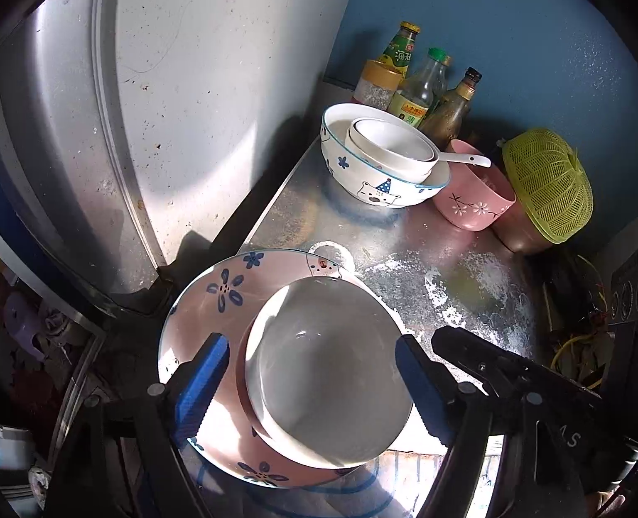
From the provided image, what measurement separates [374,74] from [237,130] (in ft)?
0.820

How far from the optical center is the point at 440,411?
2.59 inches

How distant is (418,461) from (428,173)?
13.88 inches

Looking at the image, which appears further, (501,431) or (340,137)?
(340,137)

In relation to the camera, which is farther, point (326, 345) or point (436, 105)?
point (436, 105)

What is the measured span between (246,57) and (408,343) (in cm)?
26.0

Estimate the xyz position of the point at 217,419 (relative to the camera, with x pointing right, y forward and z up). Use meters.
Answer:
(-0.071, 0.141, -0.111)

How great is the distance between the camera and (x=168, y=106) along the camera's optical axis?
12.9 centimetres

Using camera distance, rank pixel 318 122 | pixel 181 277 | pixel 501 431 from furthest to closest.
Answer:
pixel 318 122
pixel 181 277
pixel 501 431

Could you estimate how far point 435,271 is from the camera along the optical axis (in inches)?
13.12

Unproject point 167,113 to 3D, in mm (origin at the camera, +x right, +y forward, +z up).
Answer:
(-104, 132, 103)

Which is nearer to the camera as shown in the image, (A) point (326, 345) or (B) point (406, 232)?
(A) point (326, 345)

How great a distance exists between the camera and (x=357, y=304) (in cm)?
15.4

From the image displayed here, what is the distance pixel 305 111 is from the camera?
0.455 m

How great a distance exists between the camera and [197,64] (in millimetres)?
129

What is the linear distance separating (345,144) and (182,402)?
32.8 cm

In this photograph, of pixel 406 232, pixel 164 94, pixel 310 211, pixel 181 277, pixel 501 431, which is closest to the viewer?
pixel 501 431

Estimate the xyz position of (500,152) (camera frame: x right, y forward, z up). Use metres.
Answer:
(0.374, 0.396, 0.224)

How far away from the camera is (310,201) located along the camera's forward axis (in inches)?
13.28

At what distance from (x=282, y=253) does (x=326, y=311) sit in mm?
83

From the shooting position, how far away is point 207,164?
0.729ft

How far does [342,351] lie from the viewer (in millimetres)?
149

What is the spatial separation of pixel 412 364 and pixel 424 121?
0.437 meters
